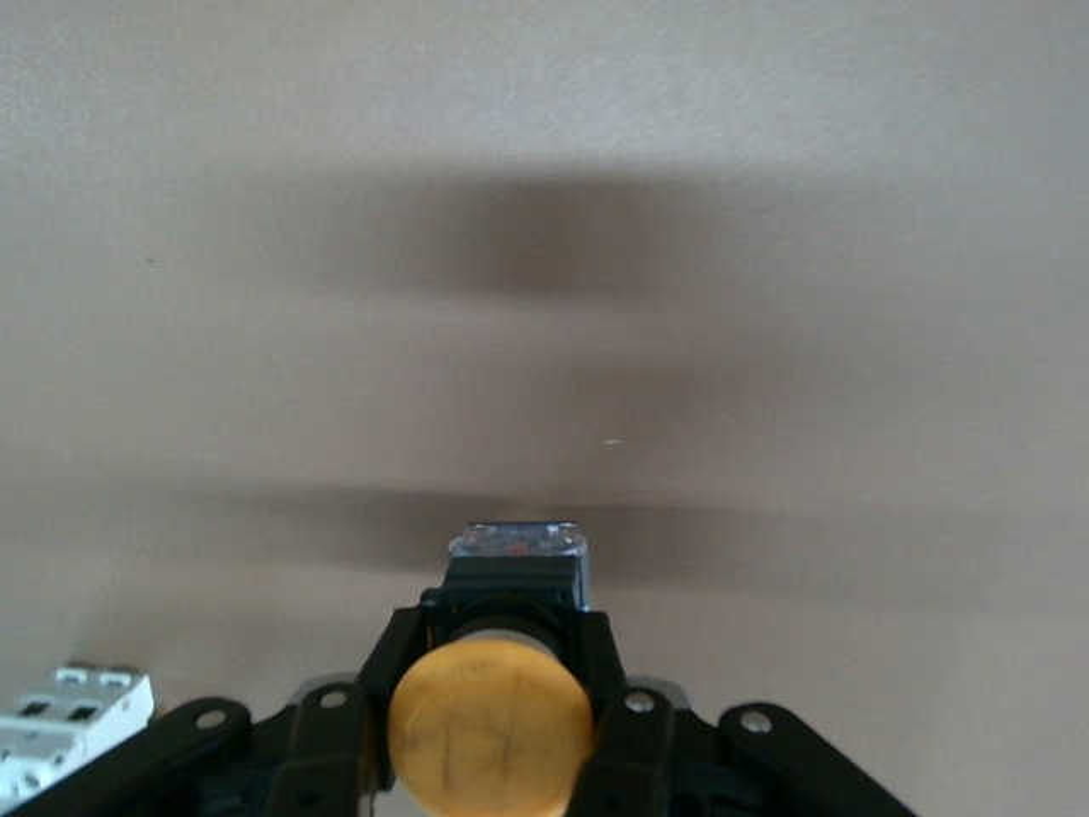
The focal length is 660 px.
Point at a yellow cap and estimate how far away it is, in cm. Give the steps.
Pixel: (489, 715)
Edge pixels: (388, 727), (592, 727)
Span in pixels = 592 − 388 = 204 px
Physical span ≈ 3.6 cm
Distance from the camera = focal length × physical span / span in pixels = 660 × 3.6 / 204 = 11.6 cm
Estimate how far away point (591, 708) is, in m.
0.119
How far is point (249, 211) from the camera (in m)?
0.181
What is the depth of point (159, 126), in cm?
17.5
